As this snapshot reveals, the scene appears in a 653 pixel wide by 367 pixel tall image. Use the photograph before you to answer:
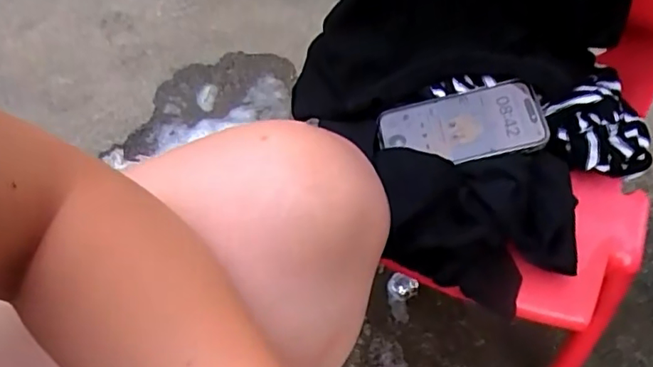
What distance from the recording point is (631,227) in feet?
1.668

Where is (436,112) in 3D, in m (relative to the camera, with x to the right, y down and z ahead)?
(0.106, -0.069, 0.528)

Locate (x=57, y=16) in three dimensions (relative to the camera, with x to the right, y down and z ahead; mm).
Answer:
(-502, -312, 1027)

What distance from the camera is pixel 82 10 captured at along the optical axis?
111.2 cm

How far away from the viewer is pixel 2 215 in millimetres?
226

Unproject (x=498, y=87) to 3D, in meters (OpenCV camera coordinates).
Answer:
(0.163, -0.091, 0.522)

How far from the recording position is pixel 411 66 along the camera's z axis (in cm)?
55.7

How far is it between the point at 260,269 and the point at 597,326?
1.290ft

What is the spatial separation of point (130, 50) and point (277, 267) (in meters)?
0.833

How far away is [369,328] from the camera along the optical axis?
729 millimetres

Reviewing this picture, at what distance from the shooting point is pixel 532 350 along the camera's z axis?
0.698 meters

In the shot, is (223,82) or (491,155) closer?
(491,155)

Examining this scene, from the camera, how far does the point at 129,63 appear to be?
0.992m

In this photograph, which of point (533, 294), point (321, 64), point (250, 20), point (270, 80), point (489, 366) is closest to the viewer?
point (533, 294)

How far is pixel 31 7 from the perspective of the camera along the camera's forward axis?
1083 millimetres

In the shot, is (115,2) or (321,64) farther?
(115,2)

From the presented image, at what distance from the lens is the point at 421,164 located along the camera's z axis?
0.453 m

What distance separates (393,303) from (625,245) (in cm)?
32.9

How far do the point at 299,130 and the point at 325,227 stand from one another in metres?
0.065

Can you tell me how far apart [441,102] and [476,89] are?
0.113ft

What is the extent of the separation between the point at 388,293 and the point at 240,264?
19.26 inches

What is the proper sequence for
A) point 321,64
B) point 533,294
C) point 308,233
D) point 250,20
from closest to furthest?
point 308,233 → point 533,294 → point 321,64 → point 250,20

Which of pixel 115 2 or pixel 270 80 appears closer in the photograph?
pixel 270 80
